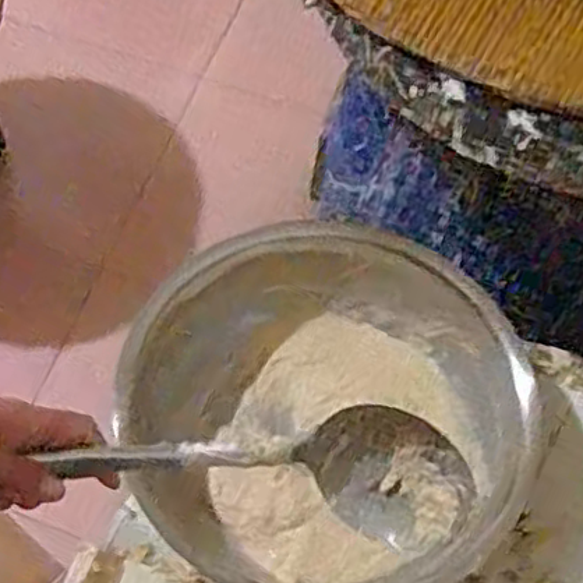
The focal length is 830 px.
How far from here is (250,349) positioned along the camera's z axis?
3.047 feet

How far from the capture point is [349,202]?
111.1cm

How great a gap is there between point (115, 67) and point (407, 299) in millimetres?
1428

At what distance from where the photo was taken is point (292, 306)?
919mm

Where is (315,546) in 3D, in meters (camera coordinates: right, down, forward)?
(0.025, 0.244, 0.772)

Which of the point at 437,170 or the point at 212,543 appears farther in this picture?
the point at 437,170

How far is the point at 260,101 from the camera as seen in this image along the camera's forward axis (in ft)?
6.506

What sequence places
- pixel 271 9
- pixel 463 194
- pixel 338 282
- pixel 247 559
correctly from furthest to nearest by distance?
pixel 271 9, pixel 463 194, pixel 338 282, pixel 247 559

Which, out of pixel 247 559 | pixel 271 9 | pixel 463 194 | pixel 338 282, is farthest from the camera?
pixel 271 9

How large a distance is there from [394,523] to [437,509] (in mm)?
31

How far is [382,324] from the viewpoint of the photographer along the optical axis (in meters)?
0.899

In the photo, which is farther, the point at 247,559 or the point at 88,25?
the point at 88,25

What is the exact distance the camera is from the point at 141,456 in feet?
1.686

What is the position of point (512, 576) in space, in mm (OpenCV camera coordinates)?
(216, 278, 797)

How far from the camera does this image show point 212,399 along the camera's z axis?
0.884 metres

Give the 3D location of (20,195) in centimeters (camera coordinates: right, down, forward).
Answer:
(-58.8, -20.3, 180.1)

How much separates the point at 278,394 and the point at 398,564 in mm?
223

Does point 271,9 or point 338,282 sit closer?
point 338,282

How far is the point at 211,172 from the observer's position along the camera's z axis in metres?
2.040

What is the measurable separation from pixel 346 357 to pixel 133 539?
11.77 inches

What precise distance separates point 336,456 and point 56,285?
1320 mm

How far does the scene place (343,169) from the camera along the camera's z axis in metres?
1.107

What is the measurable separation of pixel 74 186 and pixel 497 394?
3.939 feet
